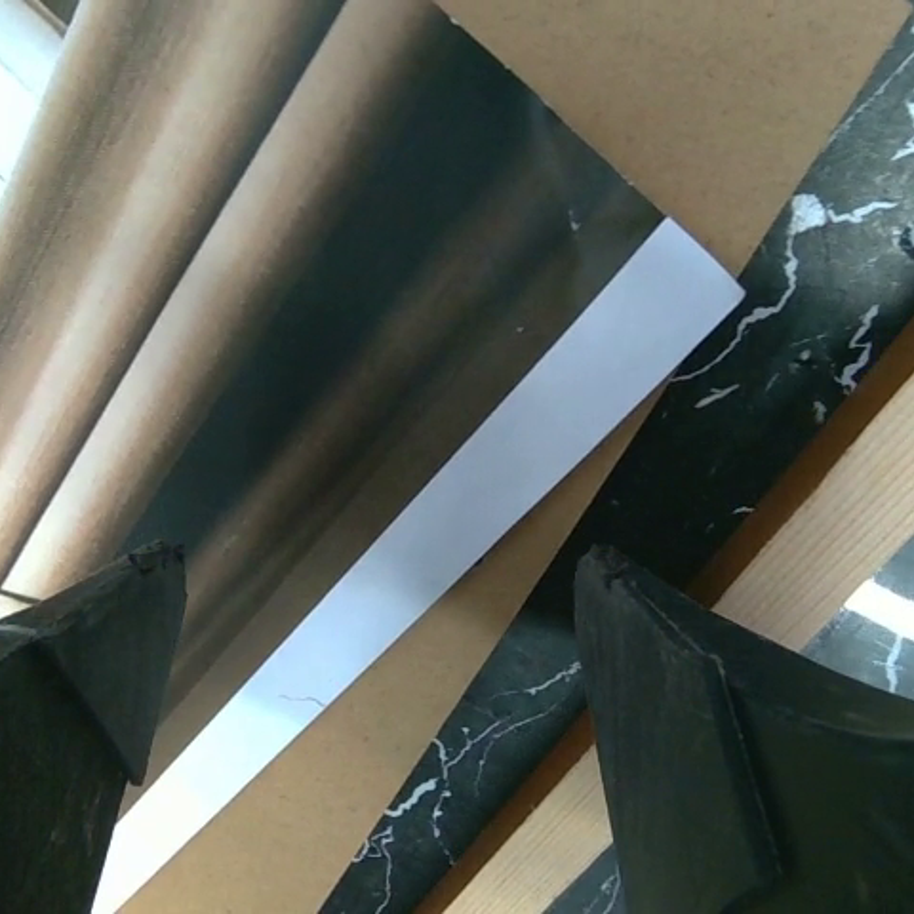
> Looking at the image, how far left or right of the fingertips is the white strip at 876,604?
right by 86 millimetres
